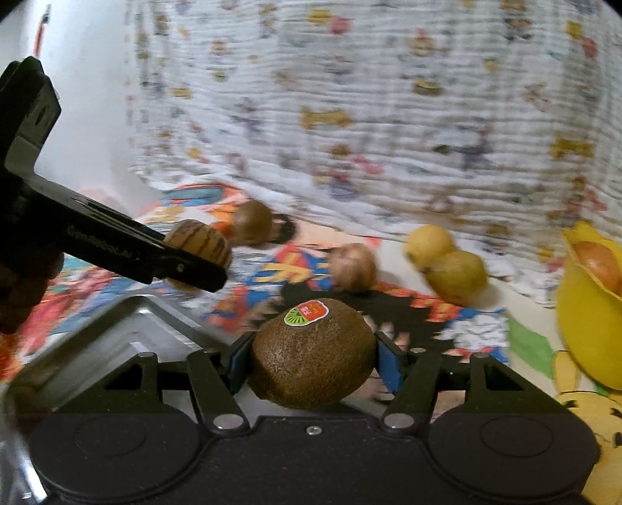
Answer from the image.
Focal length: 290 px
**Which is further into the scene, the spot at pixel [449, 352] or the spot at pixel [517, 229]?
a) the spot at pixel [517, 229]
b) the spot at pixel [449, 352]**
a

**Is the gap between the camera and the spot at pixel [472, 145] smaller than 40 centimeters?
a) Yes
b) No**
a

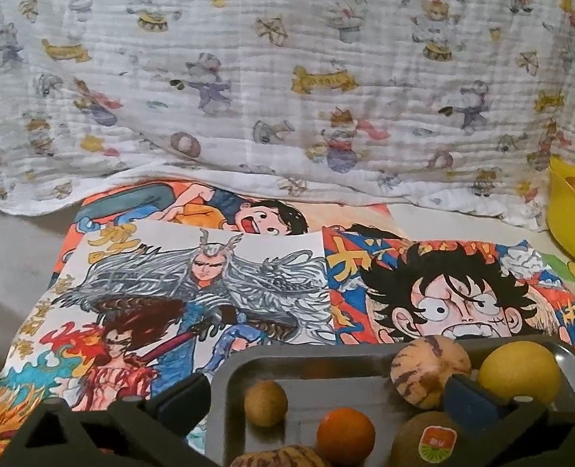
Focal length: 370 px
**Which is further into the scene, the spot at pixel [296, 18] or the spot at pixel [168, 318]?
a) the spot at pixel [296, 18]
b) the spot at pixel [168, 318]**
a

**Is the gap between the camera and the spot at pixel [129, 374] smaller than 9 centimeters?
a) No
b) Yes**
a

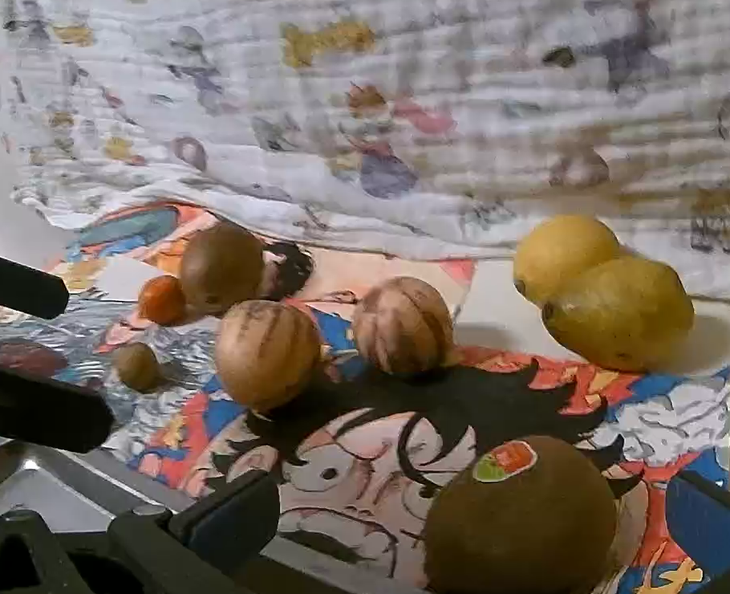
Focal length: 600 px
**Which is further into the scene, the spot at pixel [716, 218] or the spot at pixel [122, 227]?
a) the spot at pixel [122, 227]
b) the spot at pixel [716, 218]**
a

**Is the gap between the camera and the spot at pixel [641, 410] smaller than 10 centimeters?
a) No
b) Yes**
a

